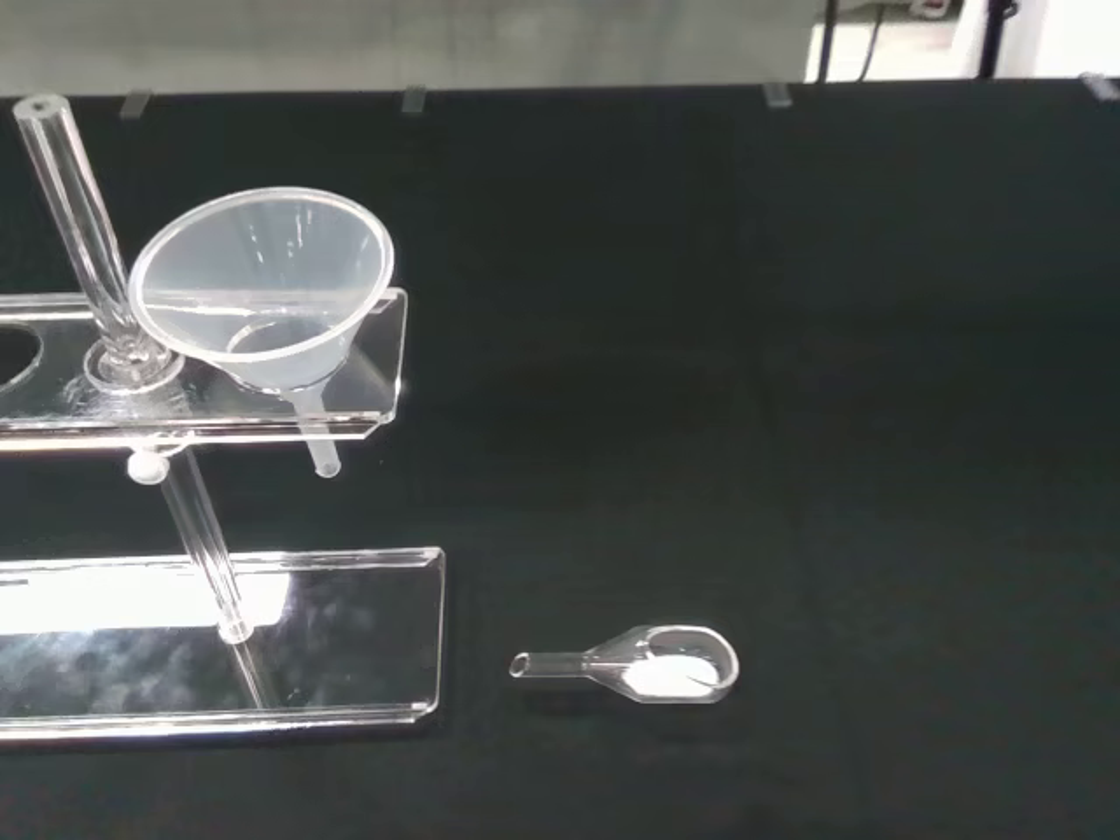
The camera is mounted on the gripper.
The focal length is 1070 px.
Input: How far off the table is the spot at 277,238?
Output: The spot at 277,238 is 21.2 centimetres above the table.
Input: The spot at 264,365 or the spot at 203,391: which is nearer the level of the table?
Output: Of the spot at 264,365 and the spot at 203,391, the spot at 203,391 is lower.
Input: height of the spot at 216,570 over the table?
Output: The spot at 216,570 is 5.8 centimetres above the table.
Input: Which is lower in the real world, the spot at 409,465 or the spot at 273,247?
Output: Of the spot at 409,465 and the spot at 273,247, the spot at 409,465 is lower.
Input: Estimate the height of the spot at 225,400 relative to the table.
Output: Measured up from the table, the spot at 225,400 is at 18.0 centimetres.
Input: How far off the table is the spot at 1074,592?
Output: The spot at 1074,592 is 0.0 centimetres above the table.
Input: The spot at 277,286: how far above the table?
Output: Measured up from the table, the spot at 277,286 is at 19.5 centimetres.
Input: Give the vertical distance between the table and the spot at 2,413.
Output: Relative to the table, the height of the spot at 2,413 is 18.1 centimetres.
